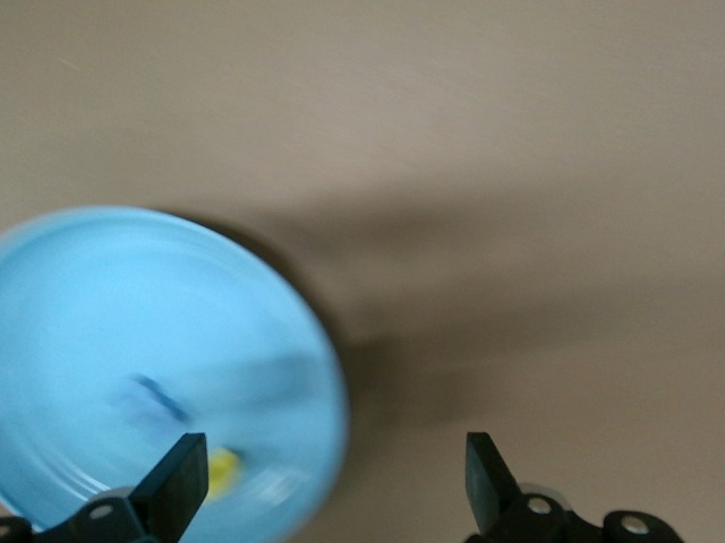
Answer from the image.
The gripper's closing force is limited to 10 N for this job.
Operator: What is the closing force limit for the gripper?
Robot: 10 N
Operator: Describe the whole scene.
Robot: A light blue round dish sits on a plain beige-grey surface, with a small dark blue item and a small yellow item in it. Two black gripper fingers reach in from the bottom edge, and soft shadows fall across the surface. The picture is somewhat blurry.
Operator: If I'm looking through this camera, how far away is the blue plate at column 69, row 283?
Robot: 218 mm
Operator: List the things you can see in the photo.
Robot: Blue round dish, small dark blue item, small yellow item, black gripper fingers, plain surface
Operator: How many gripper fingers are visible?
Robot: There are two gripper fingers visible.
